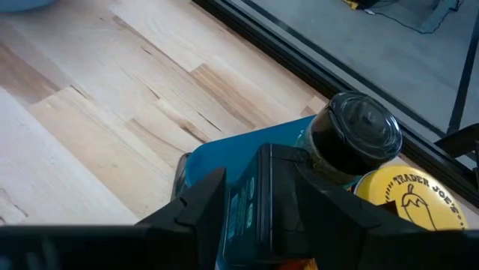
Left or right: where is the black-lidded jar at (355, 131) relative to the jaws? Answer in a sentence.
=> Relative to my fingers, the black-lidded jar at (355, 131) is on my right.
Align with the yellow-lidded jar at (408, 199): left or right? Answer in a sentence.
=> The yellow-lidded jar at (408, 199) is positioned to the gripper's right.
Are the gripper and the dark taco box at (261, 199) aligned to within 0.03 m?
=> Yes
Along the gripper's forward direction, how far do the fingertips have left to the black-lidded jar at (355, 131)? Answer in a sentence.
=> In the gripper's forward direction, the gap from the tips to the black-lidded jar at (355, 131) measures 2.1 cm.
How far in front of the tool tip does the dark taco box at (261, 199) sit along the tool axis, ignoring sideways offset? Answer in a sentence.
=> The along-axis distance from the fingertips to the dark taco box at (261, 199) works out to 0.7 cm.
